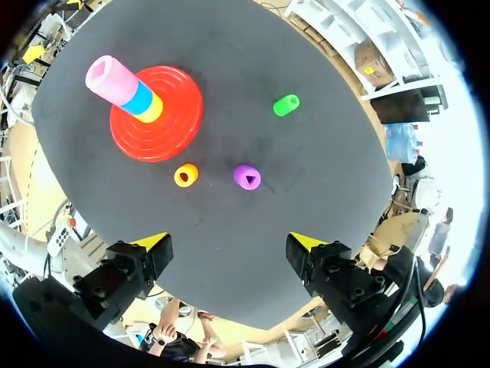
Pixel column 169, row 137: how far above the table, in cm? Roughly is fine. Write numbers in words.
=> two centimetres
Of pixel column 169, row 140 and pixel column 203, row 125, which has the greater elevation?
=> pixel column 169, row 140
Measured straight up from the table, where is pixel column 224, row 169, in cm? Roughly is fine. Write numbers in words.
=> zero centimetres
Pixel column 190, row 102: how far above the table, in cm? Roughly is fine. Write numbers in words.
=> two centimetres
